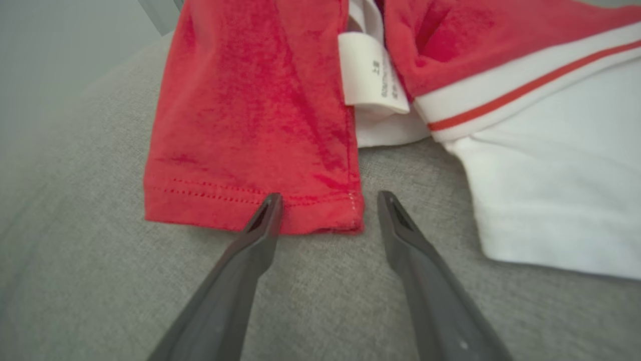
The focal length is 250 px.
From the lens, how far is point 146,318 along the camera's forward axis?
10.7cm

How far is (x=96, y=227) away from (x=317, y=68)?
0.16 meters

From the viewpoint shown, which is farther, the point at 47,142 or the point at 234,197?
the point at 47,142

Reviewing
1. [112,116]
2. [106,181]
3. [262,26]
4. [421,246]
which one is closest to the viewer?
[421,246]

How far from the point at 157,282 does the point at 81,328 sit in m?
0.05

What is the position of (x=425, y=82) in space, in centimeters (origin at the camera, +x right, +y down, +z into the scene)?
(3.9, -3.6, 9.1)

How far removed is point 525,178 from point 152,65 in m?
0.38

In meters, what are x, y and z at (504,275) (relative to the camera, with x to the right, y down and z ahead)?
(0.062, 0.032, 0.081)

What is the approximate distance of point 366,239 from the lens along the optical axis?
100mm

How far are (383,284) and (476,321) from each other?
0.117 feet

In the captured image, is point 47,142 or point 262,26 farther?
point 47,142

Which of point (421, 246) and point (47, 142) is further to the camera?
point (47, 142)

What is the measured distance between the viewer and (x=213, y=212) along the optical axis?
0.11m

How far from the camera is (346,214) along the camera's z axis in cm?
10.0

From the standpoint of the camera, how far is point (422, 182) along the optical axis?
0.11m

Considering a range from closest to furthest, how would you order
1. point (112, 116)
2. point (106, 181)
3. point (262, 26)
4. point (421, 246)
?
point (421, 246)
point (262, 26)
point (106, 181)
point (112, 116)

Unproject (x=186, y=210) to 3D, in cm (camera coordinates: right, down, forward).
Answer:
(-5.7, 1.3, 10.5)

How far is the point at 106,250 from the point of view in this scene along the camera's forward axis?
0.445ft

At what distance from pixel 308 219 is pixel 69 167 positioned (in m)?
0.23

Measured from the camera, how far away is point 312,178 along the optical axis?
110 mm

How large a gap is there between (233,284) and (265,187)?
0.165 ft

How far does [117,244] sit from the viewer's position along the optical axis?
5.34 inches

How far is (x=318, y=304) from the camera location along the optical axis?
9.1 cm
